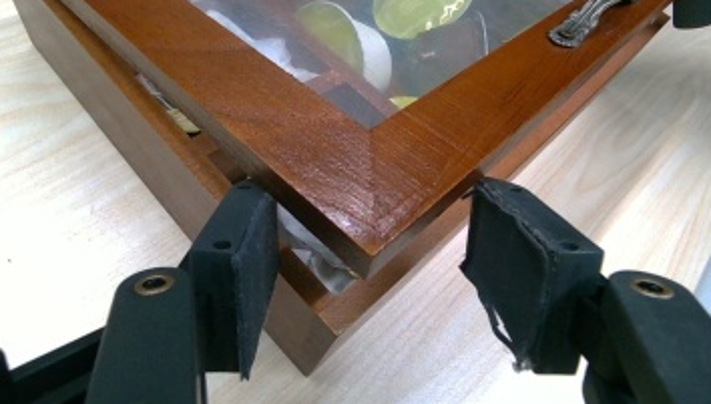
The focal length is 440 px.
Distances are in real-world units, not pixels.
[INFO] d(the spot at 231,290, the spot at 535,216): 5.6 cm.
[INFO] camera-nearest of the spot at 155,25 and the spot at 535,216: The spot at 535,216.
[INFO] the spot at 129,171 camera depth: 16.9 cm.
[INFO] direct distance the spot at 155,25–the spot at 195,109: 2.9 cm.
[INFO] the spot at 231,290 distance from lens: 7.0 cm.
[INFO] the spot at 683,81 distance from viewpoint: 30.7 cm.
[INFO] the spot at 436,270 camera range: 17.8 cm.
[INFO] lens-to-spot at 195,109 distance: 9.3 cm.
